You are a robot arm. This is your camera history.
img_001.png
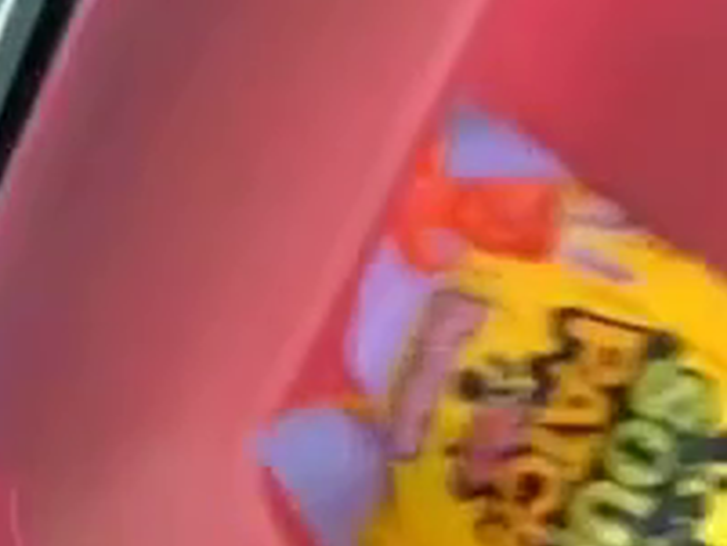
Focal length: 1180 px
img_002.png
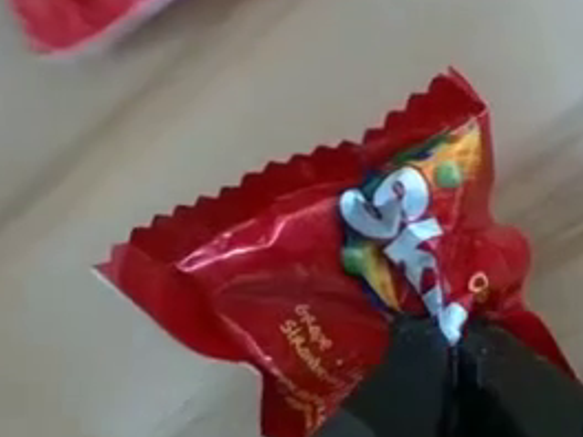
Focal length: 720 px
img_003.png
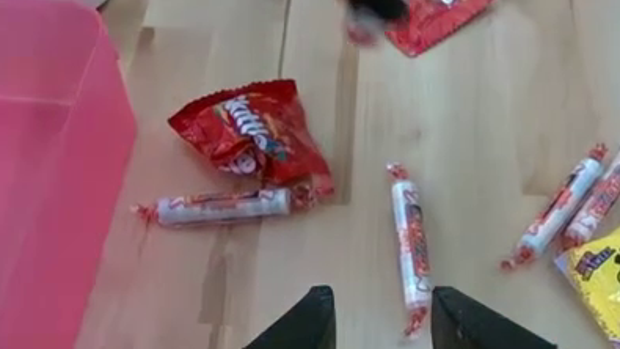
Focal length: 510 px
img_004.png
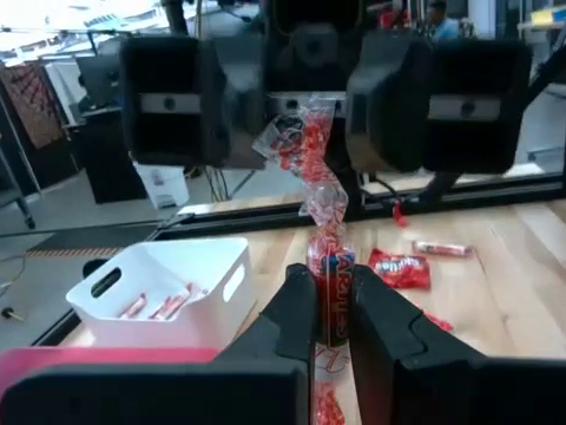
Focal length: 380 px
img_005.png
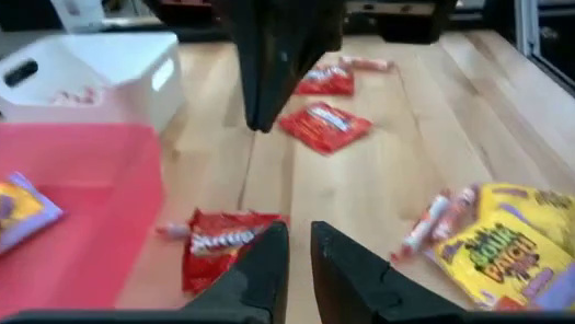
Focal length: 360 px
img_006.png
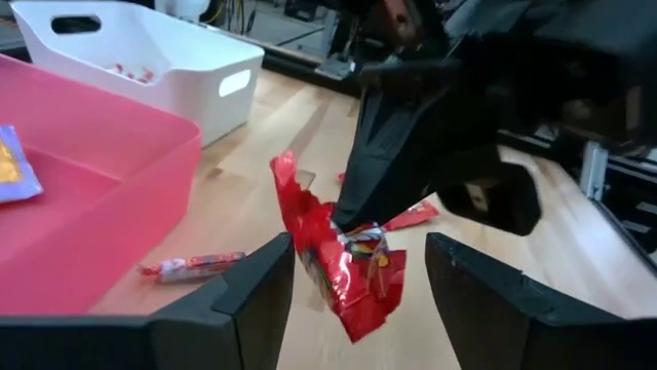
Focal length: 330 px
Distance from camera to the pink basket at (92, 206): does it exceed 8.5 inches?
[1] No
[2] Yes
[1]
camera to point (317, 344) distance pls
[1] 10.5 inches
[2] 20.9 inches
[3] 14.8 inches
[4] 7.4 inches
[4]
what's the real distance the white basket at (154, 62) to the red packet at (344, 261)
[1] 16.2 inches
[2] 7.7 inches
[1]
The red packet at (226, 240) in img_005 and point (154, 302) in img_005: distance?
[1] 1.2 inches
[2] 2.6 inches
[2]
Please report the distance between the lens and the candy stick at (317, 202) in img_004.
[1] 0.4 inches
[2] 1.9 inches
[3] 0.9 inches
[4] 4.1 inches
[4]
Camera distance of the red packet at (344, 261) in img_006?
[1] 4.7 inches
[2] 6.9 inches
[1]
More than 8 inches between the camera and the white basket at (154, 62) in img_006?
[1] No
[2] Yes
[2]
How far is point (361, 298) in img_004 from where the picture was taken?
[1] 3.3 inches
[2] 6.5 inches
[1]
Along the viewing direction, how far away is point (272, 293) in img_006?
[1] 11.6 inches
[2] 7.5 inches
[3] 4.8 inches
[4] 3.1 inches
[4]
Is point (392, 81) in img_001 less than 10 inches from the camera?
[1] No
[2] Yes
[2]
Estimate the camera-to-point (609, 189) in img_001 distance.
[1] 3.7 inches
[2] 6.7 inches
[2]
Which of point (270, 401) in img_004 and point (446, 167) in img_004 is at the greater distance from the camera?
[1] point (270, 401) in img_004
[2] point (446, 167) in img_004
[2]
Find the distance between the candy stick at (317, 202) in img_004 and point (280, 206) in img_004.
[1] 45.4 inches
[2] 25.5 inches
[2]
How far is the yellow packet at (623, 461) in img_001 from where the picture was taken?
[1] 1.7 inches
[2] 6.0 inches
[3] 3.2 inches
[2]
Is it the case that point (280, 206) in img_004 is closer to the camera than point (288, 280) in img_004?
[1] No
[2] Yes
[1]
